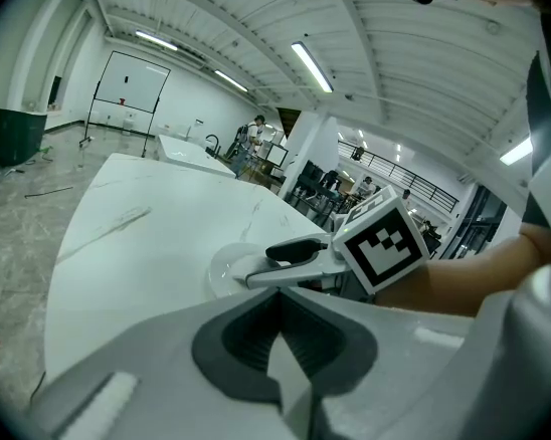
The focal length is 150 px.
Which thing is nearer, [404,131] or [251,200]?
[251,200]

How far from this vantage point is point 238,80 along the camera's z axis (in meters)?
3.56

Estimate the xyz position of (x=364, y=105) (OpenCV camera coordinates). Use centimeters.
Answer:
(195.7, -247.5, 251.3)

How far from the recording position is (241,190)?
60.8 centimetres

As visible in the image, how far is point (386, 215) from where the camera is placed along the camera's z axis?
118 millimetres

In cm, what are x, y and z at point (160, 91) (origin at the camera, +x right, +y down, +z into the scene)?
(-215.9, -234.8, 184.7)

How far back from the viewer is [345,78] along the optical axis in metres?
1.99

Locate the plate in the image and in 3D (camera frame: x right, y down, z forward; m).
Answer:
(220,267), at (-0.081, 0.072, 0.214)

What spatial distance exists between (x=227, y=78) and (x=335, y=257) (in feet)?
17.97

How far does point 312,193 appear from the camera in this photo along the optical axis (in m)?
3.74

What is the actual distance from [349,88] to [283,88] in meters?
2.19

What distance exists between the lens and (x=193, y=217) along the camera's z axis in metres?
0.29

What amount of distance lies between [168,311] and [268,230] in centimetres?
30.5

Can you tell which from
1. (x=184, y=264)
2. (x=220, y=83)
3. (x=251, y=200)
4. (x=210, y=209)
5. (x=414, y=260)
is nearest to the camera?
(x=414, y=260)

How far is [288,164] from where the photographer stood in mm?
4266

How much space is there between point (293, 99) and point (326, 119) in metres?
1.39

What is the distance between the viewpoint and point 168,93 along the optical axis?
319.1cm

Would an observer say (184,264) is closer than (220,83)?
Yes
